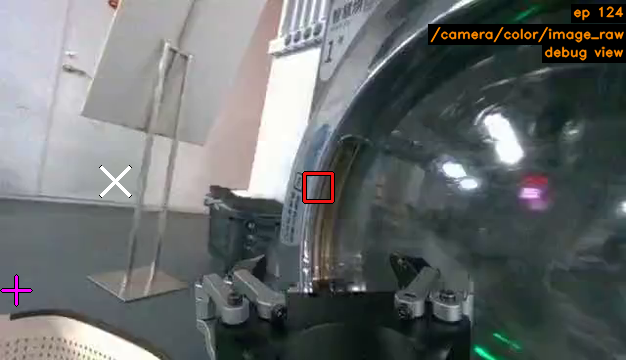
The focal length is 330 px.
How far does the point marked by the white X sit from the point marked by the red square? 318.7 cm
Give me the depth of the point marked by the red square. 39.8 cm
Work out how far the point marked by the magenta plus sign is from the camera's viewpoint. 116.4 cm
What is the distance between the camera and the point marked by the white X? 298.1 cm
